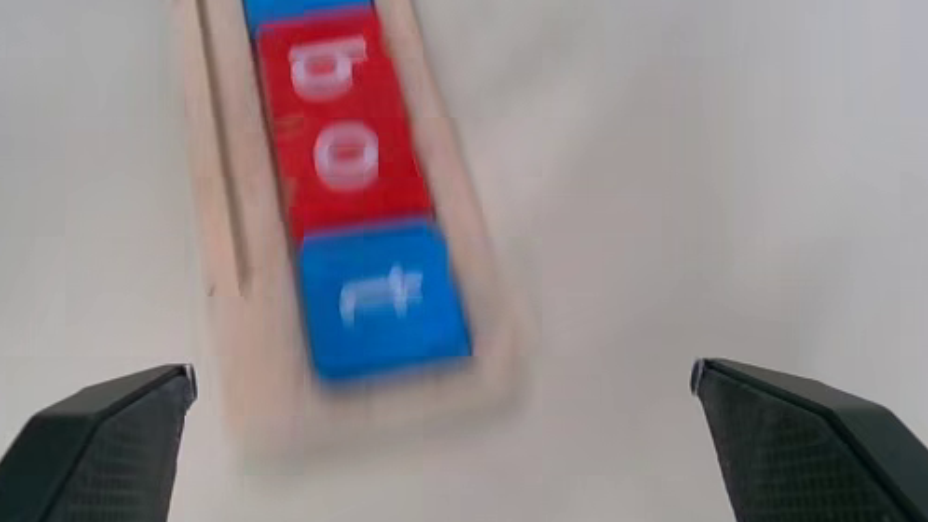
**Could a parallel gripper set to 0.72 inches close around the blue block near <382, 312>? Answer yes or no.**
no

